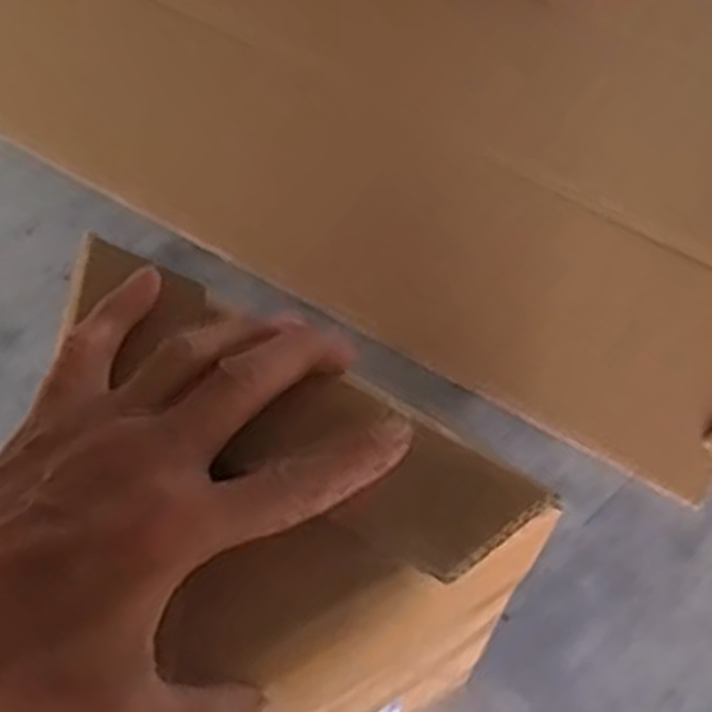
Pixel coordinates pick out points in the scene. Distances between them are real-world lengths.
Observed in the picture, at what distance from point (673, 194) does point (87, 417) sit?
716mm

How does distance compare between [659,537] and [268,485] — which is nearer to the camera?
[268,485]

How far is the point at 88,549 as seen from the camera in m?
0.314

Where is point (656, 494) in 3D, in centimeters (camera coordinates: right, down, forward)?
(23.0, 10.6, 77.4)

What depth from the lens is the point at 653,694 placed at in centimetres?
70.6

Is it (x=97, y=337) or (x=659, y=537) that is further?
(x=659, y=537)

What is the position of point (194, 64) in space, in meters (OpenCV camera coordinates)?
(-0.166, -0.300, 1.048)

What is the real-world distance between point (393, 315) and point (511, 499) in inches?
24.54

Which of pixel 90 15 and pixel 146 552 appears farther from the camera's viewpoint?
pixel 90 15

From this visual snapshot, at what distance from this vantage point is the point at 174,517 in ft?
1.075

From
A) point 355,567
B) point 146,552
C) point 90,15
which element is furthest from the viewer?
point 90,15

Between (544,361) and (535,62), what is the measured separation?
0.309m

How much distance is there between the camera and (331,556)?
0.357 metres

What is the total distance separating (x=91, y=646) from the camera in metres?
0.308

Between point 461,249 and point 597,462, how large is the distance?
0.886 feet

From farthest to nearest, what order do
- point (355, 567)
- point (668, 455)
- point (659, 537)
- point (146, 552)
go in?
point (668, 455) > point (659, 537) > point (355, 567) > point (146, 552)

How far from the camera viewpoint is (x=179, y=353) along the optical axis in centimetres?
35.8

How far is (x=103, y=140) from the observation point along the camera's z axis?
106.6 cm

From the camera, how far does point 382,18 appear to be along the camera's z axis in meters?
1.019

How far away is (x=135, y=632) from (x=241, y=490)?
0.054 metres

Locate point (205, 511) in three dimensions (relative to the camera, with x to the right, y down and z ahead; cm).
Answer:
(-4.8, 4.9, 33.3)

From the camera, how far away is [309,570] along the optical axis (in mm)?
355

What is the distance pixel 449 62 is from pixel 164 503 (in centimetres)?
77.2
